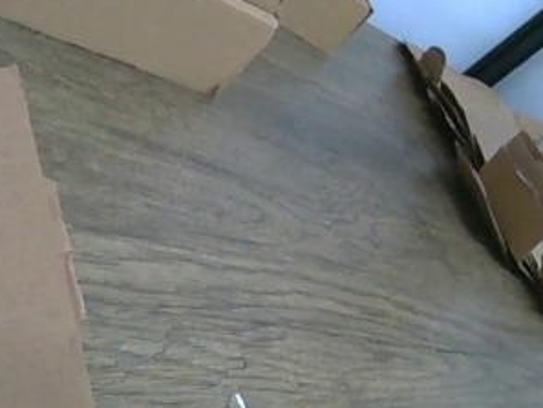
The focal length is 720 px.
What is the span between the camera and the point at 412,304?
1.537 ft

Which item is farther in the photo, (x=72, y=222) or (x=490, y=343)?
(x=490, y=343)

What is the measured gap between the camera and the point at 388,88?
706mm

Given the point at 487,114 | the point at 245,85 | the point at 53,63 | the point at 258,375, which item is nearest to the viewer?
the point at 258,375

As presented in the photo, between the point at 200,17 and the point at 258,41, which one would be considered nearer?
the point at 200,17

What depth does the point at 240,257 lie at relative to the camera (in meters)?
0.365

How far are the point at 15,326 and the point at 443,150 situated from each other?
1.821 feet

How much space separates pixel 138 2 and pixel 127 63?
44mm

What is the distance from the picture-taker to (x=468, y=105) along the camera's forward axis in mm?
804

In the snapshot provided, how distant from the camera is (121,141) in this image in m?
0.352

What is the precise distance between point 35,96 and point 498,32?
0.768 meters

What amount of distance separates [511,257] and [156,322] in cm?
41.1

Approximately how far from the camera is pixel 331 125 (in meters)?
0.552

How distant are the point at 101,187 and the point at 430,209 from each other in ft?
1.098

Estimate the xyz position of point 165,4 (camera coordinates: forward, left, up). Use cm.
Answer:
(37.2, 5.6, 10.4)

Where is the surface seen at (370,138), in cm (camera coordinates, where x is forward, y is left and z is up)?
(59.1, -7.7, 5.2)

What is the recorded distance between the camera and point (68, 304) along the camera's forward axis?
0.218 metres

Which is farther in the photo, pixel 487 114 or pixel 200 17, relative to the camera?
pixel 487 114

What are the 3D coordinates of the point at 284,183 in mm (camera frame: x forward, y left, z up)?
(445, -7, 12)

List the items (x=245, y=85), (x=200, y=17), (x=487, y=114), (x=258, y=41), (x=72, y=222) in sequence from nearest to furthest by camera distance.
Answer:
1. (x=72, y=222)
2. (x=200, y=17)
3. (x=258, y=41)
4. (x=245, y=85)
5. (x=487, y=114)

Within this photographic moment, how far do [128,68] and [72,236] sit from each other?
0.142 m

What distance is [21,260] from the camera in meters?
0.223

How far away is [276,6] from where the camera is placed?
0.412 metres
